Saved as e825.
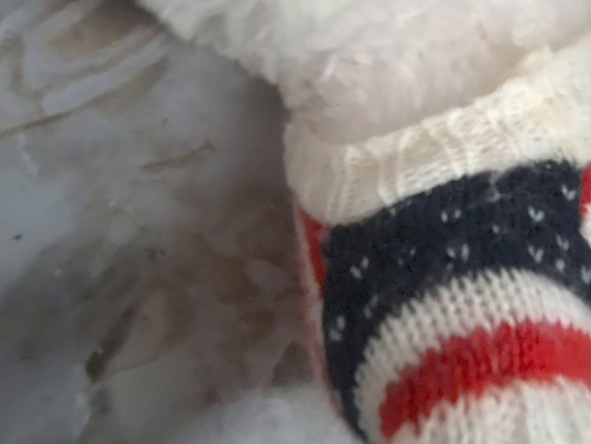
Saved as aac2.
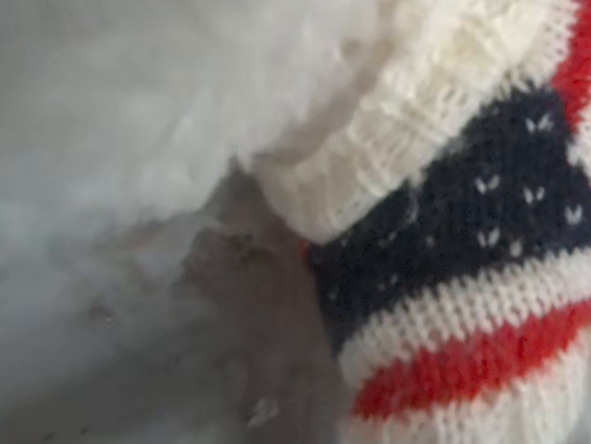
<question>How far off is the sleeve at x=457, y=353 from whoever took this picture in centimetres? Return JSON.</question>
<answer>{"result_cm": 7.2}</answer>
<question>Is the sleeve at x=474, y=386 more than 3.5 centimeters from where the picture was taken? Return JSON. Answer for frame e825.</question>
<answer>{"result": true}</answer>
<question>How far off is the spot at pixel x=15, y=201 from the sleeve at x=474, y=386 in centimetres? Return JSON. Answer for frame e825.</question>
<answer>{"result_cm": 10.4}</answer>
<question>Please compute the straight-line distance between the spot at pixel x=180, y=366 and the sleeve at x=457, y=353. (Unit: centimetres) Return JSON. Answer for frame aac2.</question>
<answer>{"result_cm": 6.7}</answer>
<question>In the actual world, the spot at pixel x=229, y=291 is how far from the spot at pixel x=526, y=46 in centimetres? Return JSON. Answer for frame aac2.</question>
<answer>{"result_cm": 8.3}</answer>
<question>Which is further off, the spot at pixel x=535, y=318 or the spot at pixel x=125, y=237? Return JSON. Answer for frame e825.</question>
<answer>{"result": "spot at pixel x=125, y=237"}</answer>
